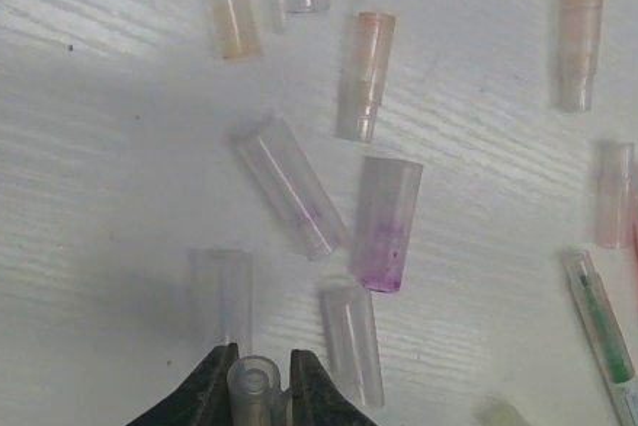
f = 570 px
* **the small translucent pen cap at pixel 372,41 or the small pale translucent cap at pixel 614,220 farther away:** The small pale translucent cap.
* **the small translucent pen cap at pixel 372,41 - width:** 0.012 meters.
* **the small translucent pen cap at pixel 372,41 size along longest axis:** 0.034 meters.
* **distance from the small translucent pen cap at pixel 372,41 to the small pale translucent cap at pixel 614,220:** 0.100 meters.
